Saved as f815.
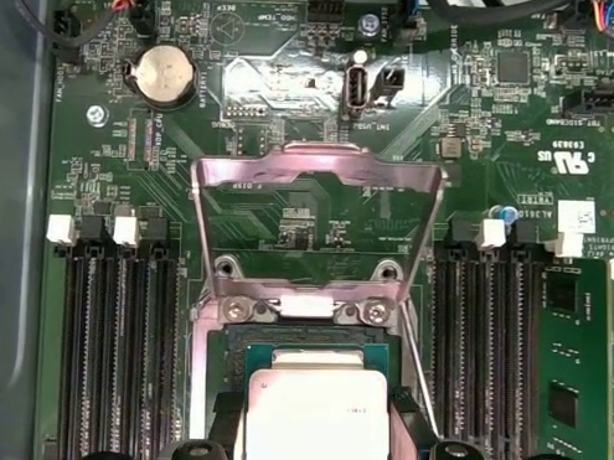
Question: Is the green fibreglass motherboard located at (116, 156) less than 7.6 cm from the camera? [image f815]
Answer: No.

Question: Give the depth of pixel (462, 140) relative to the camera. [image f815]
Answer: It's roughly 17.4 cm from the lens.

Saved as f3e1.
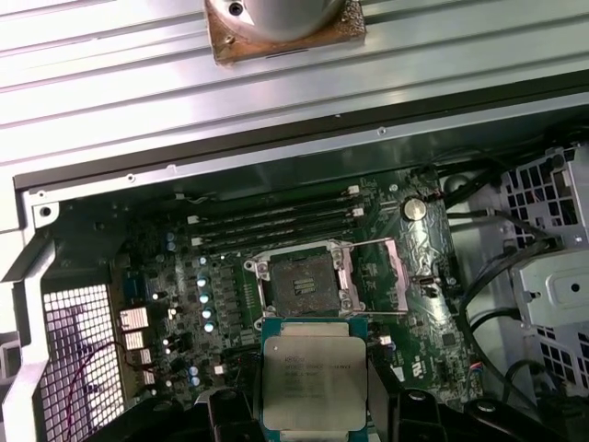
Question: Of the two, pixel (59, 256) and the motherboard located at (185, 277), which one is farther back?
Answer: I think the motherboard located at (185, 277).

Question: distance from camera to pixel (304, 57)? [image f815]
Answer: Its depth is about 17.2 cm.

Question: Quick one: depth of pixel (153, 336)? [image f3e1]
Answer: Around 33.0 cm.

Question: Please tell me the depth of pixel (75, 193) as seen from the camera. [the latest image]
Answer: It's about 19.7 cm away.

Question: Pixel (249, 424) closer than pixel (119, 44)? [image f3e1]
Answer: Yes.

